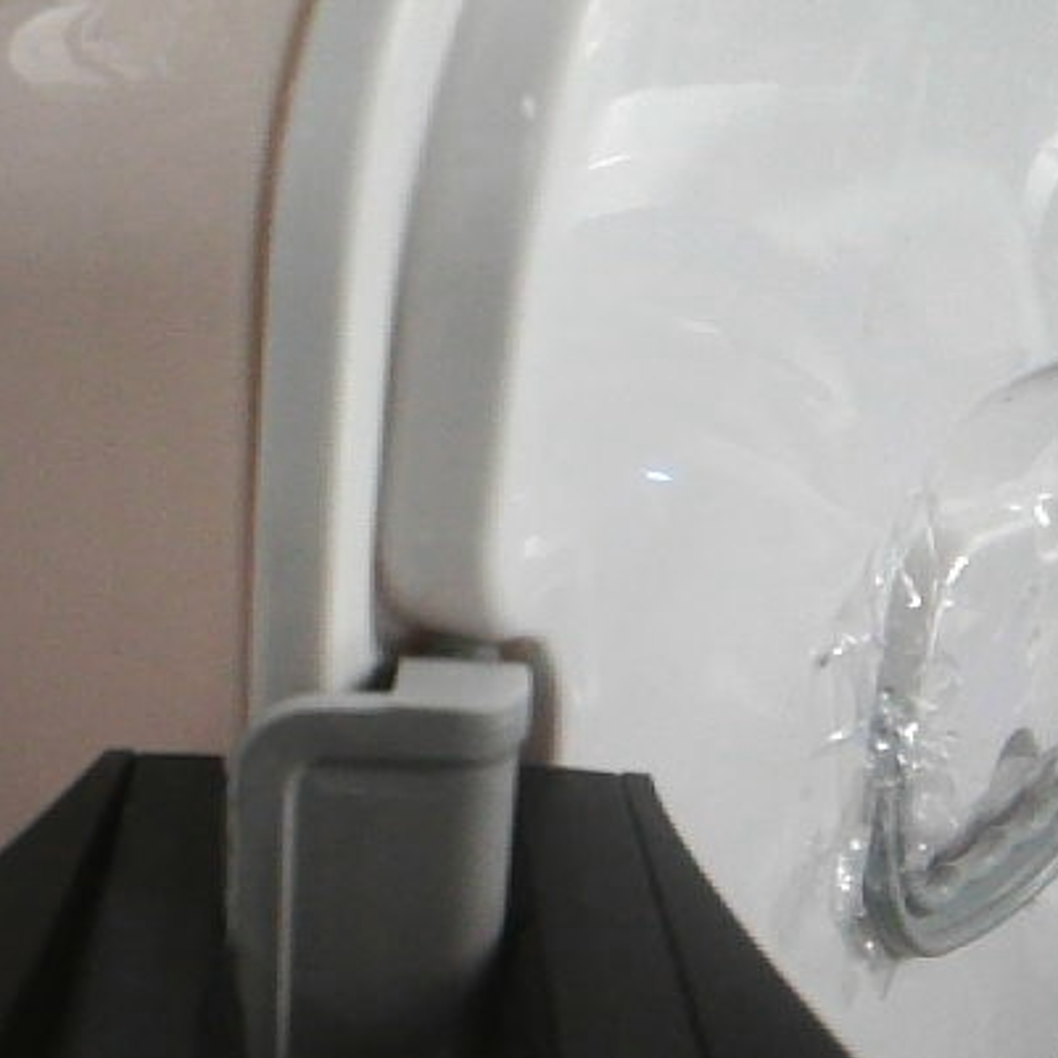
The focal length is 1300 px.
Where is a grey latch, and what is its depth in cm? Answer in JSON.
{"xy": [368, 798], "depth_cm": 9.4}
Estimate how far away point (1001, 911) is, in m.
0.211
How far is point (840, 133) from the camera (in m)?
0.127
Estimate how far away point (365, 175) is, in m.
0.097
